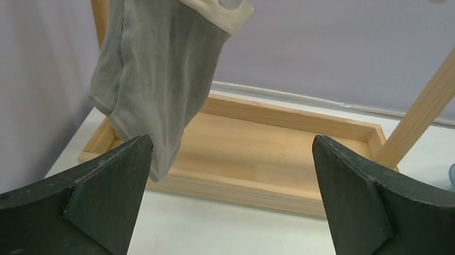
Operator: By how much should the gripper move forward to bring its tips level with the grey underwear at column 151, row 66, in centimeters?
Robot: 10
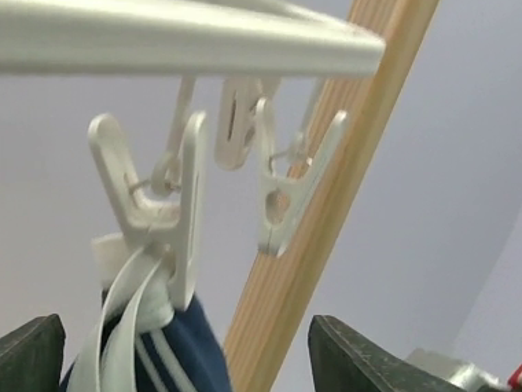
Operator: By how much should the gripper move forward to bring its tips level with the empty clip at column 291, row 191, in centimeters?
Robot: 7
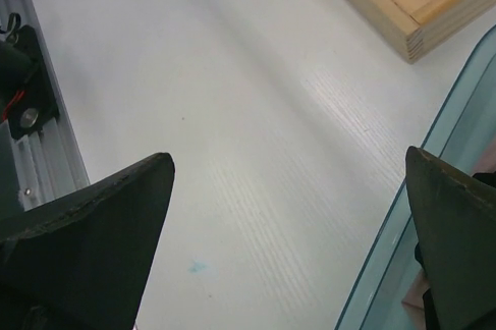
Operator: By how much should the gripper move forward to bring its tips level with the blue basin at column 484, row 63, in centimeters?
Robot: 12
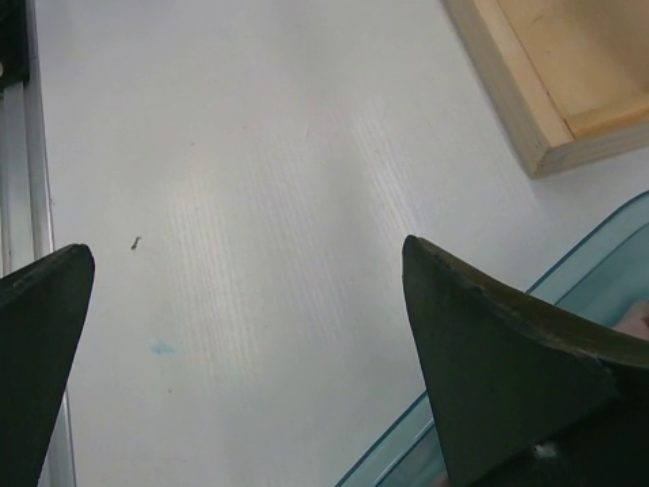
Operator: By how much should the gripper move forward to bring its tips level with the translucent blue basin at column 585, row 278, in centimeters?
Robot: 6
